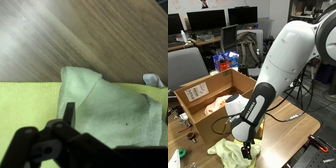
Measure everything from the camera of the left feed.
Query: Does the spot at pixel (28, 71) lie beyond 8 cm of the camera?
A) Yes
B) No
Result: A
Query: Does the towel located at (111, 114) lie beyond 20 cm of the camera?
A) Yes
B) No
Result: B
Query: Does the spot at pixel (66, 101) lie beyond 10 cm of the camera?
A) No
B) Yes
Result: B
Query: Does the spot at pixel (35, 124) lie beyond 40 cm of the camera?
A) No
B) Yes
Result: A
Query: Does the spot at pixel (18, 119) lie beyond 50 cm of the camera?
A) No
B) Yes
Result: A
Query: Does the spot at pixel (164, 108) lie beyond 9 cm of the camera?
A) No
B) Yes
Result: B
